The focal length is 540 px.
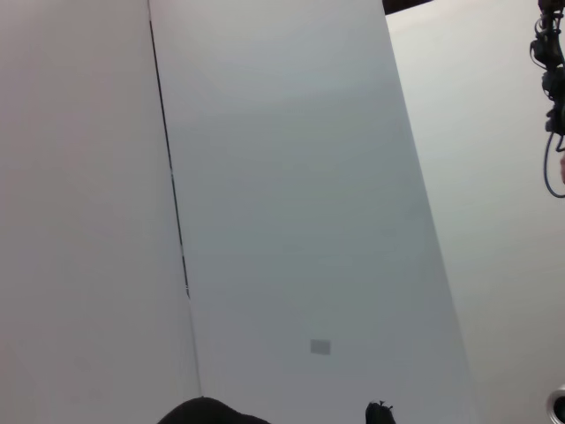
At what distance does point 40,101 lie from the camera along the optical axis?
2.152ft

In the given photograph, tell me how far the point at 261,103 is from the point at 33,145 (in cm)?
41.0

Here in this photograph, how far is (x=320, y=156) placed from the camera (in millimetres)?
883

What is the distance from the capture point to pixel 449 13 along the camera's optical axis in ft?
6.722

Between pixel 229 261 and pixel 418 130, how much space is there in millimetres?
1352

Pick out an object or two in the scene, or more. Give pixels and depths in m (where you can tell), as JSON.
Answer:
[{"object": "pale panelled wall", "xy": [291, 177], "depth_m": 0.888}, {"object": "bag", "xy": [207, 413]}]

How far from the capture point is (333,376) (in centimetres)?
80.9

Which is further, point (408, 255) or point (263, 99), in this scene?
point (263, 99)

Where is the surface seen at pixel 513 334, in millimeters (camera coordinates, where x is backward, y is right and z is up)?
(-1849, 805, -408)

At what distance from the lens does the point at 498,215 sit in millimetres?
1916

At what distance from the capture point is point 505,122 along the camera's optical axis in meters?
1.952

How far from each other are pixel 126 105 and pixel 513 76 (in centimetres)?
158.9

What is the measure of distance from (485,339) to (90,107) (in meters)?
1.591

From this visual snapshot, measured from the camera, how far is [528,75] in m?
1.952

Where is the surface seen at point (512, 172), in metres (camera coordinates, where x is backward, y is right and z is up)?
(-1.925, 0.836, 0.149)

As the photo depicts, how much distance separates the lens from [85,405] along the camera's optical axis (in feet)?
1.987

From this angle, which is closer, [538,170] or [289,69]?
[289,69]

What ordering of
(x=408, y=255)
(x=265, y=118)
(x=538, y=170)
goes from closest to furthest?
1. (x=408, y=255)
2. (x=265, y=118)
3. (x=538, y=170)
